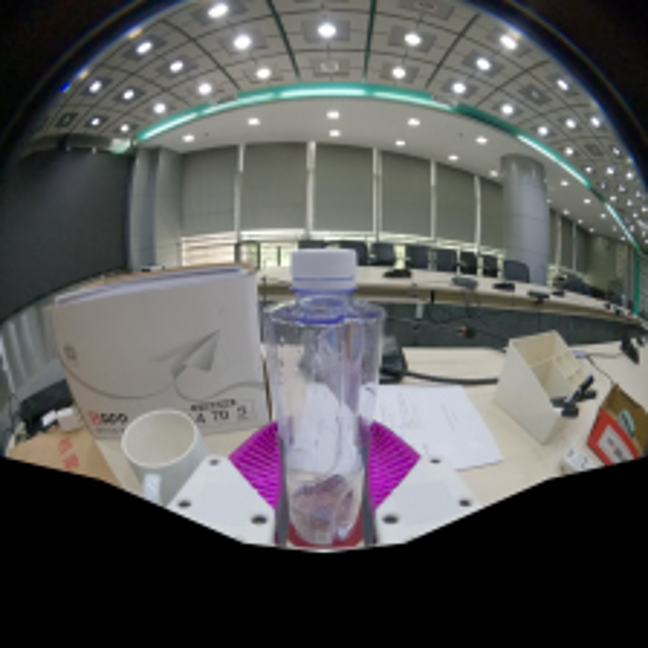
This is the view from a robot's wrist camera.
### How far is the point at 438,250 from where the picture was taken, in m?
4.713m

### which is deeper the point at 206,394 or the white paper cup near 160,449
the point at 206,394

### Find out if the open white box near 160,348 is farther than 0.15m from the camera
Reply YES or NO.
YES

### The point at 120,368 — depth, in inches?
8.8in

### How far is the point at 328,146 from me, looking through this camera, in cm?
415.5cm

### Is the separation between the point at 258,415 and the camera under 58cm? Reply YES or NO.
YES

